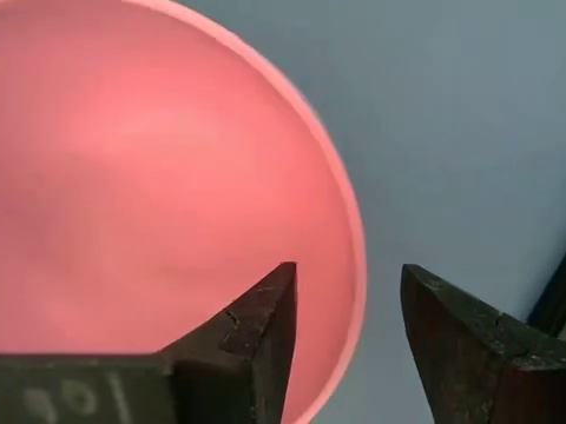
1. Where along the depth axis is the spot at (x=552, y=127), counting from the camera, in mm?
198
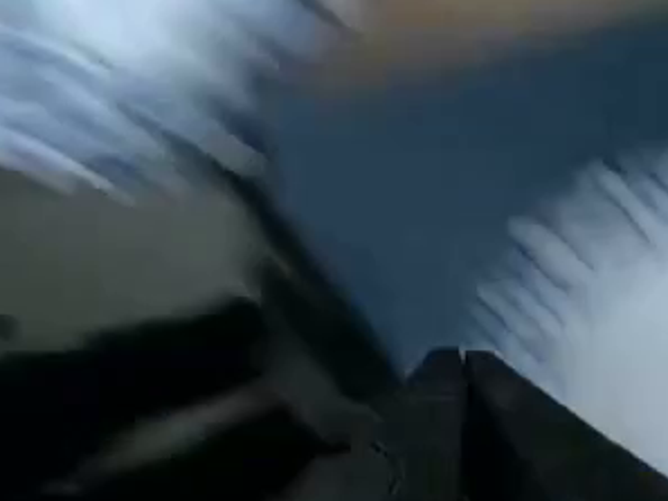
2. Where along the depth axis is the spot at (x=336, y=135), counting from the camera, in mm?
359
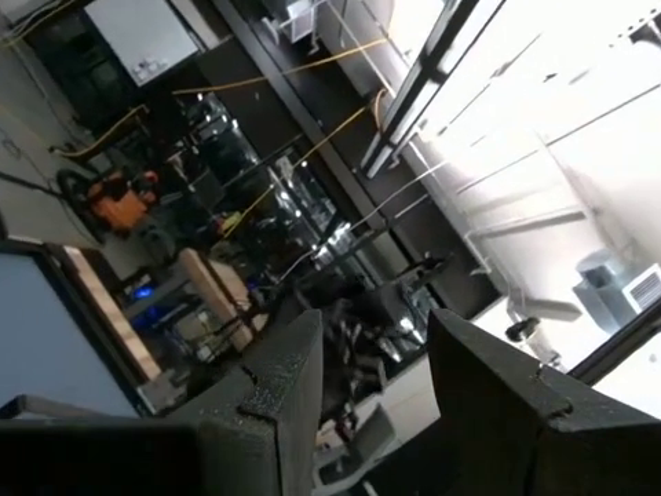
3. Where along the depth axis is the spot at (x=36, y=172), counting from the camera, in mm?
3236
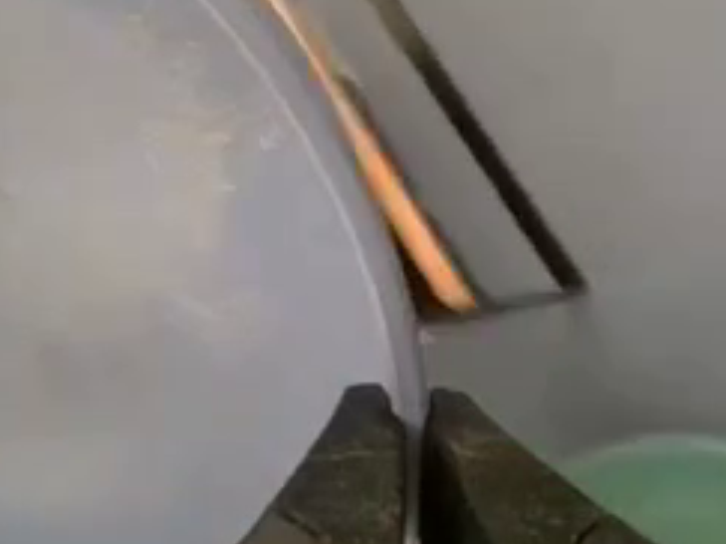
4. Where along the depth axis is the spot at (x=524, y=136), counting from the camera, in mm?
438
